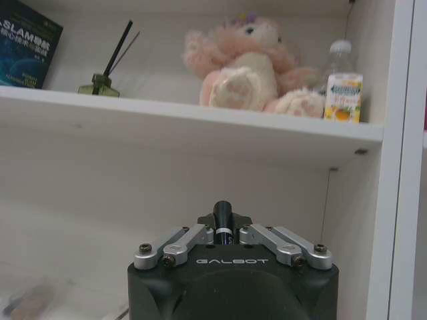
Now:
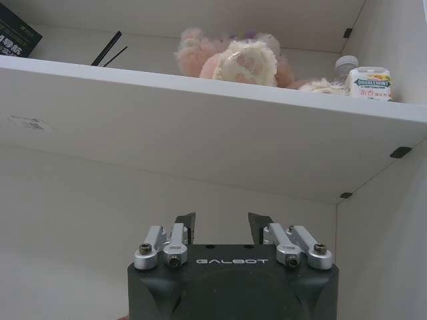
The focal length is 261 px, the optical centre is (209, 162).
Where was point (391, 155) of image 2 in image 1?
[355, 152]
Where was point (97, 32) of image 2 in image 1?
[109, 15]
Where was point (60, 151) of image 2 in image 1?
[99, 138]
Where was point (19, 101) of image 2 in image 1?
[66, 116]
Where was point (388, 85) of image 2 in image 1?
[359, 91]
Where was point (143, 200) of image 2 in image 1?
[170, 175]
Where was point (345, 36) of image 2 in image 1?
[350, 2]
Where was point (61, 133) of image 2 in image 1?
[99, 130]
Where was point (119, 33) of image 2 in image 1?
[130, 22]
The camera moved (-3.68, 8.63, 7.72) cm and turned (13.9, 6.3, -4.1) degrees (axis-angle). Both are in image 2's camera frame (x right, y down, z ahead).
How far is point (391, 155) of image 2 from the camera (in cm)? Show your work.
Same point in image 1: (355, 152)
Lens distortion: small
Without the rotation = (355, 152) rotated by (-13.9, -6.3, 4.1) degrees = (320, 224)
Disparity in x = 320 − 391 = -71 px
Pixels from centre = 320 − 209 = 111 px
Depth = (focal length × move right − pixels from centre × move ahead) ÷ disparity = (261 × (-3.68) − 111 × 7.72) ÷ (-71) = (-960.48 − 856.92) ÷ (-71) = -1817.4 ÷ (-71) = 25.6 cm
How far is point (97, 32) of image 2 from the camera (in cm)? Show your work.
Same point in image 1: (109, 15)
Lens distortion: small
Without the rotation = (109, 15) rotated by (-13.9, -6.3, 4.1) degrees = (95, 78)
Disparity in y = 78 − 32 = 46 px
Pixels from centre = 78 − 162 = -84 px
Depth = (focal length × move down − pixels from centre × move ahead) ÷ disparity = (261 × 8.63 − (-84) × 7.72) ÷ 46 = (2252.43 − (-648.48)) ÷ 46 = 2900.91 ÷ 46 = 63.1 cm
